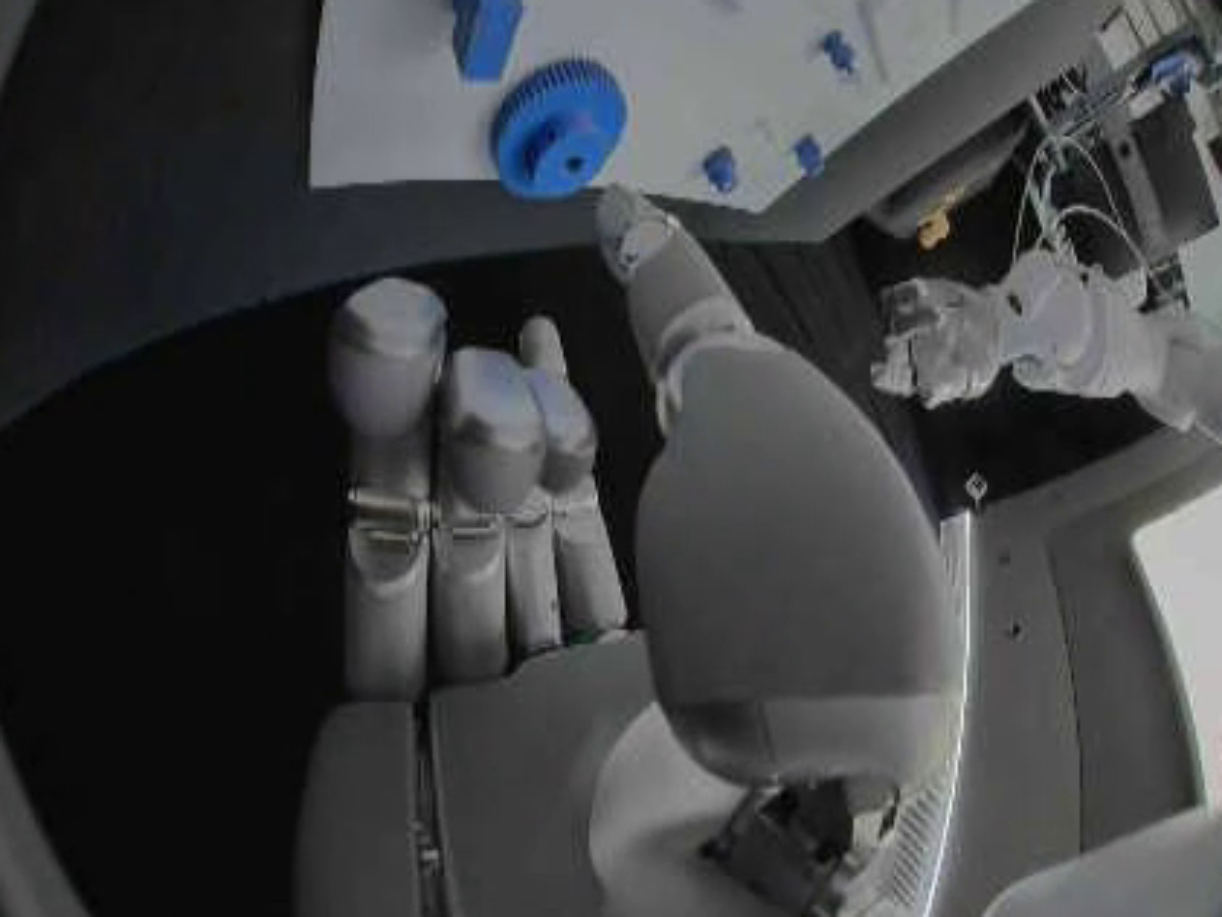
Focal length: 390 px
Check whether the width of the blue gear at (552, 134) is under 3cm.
No.

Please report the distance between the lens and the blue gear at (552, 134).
13.7cm.

